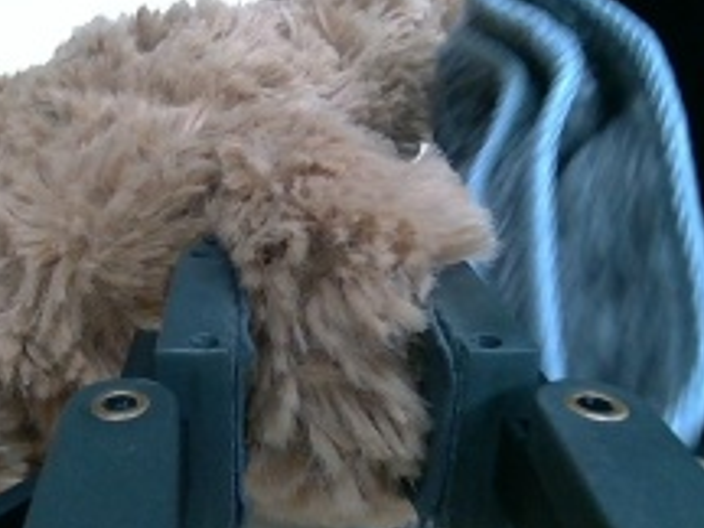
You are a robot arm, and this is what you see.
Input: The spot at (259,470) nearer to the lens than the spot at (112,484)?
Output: No
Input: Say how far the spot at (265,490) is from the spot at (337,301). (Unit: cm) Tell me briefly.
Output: Straight line: 2.6 centimetres.
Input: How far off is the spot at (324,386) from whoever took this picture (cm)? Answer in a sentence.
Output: It's about 8.9 centimetres away.
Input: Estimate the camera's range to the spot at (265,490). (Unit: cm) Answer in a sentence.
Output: Its depth is about 9.0 centimetres.
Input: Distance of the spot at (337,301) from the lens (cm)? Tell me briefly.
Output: 9.2 centimetres from the camera.
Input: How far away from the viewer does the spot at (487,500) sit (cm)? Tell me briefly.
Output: Roughly 8.4 centimetres from the viewpoint.
